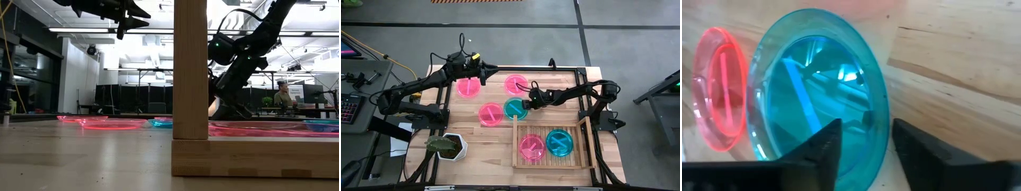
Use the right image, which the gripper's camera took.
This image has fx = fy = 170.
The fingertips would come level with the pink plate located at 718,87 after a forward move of 10 cm.
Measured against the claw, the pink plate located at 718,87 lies left.
